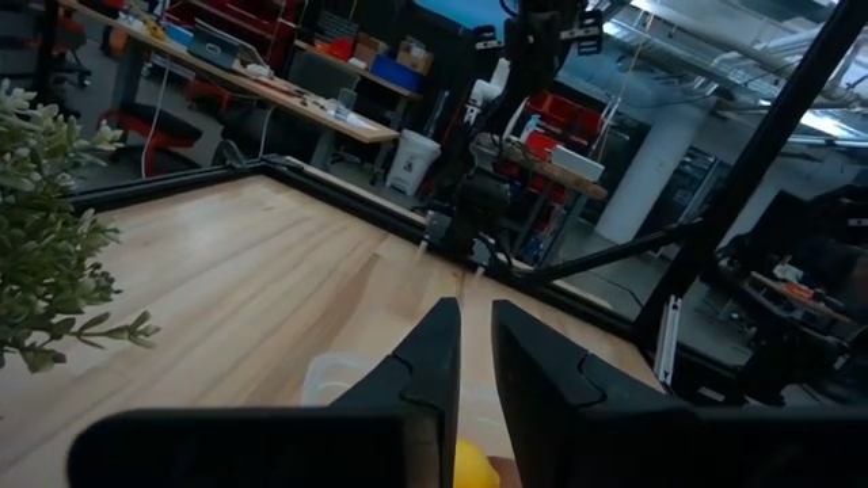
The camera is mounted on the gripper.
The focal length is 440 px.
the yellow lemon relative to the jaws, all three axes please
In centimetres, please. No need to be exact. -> right by 2; down by 18; forward by 13
